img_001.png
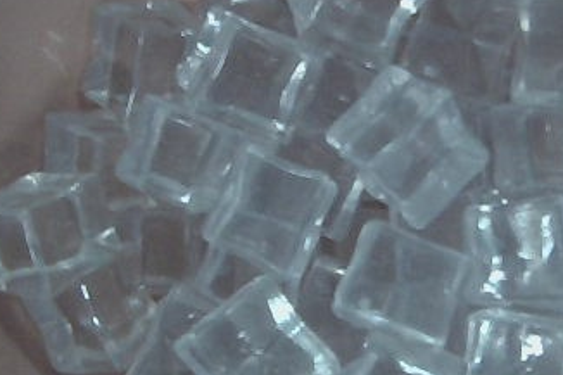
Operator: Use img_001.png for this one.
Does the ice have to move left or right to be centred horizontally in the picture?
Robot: Left
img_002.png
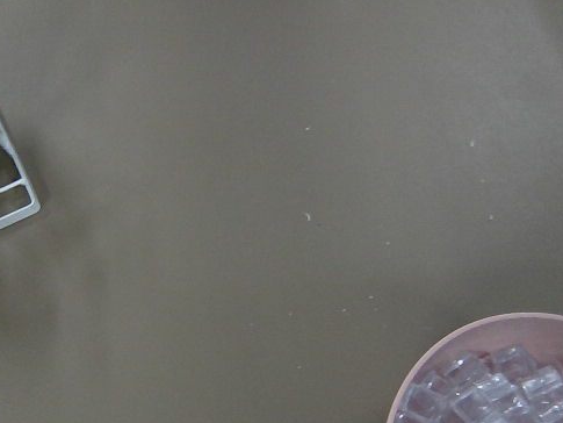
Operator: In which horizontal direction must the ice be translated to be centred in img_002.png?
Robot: Left
